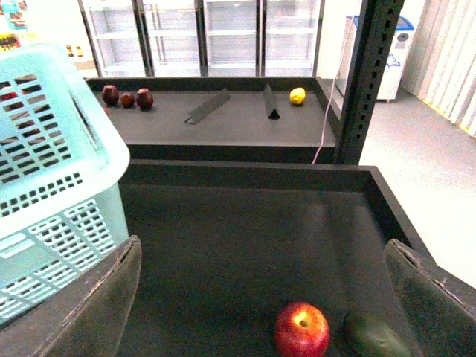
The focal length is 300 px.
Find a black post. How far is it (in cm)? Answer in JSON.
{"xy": [368, 82], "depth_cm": 67.5}
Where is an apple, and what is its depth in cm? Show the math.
Location: (303, 330)
Endpoints: (274, 329), (329, 329)
Size in pixels = 329 - 274 = 55 px
Physical size ≈ 7.9 cm
Distance = focal length × physical size / size in pixels = 300 × 7.9 / 55 = 43.1 cm
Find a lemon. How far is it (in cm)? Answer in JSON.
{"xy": [297, 96], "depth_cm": 131.1}
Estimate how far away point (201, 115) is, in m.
1.206
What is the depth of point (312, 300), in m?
0.519
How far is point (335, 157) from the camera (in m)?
0.835
